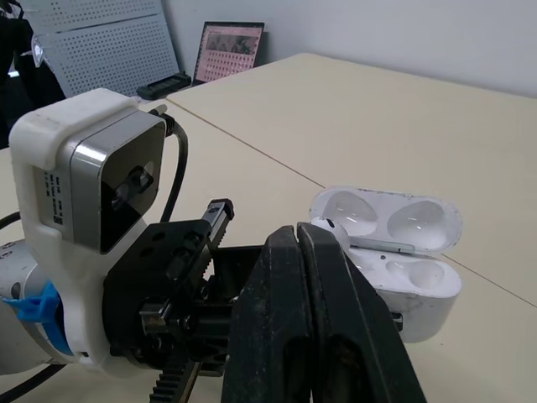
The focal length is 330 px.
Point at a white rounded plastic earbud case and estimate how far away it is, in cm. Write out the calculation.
Position in the image: (394, 230)
Edge pixels: (363, 189), (452, 304)
Size in the image = sqrt((452 - 363)^2 + (304 - 189)^2) = 145 px
Physical size: about 4.3 cm
Depth = focal length * physical size / size in the image = 330 * 4.3 / 145 = 9.8 cm
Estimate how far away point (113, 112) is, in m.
0.108
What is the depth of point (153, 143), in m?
0.120
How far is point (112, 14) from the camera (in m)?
1.100
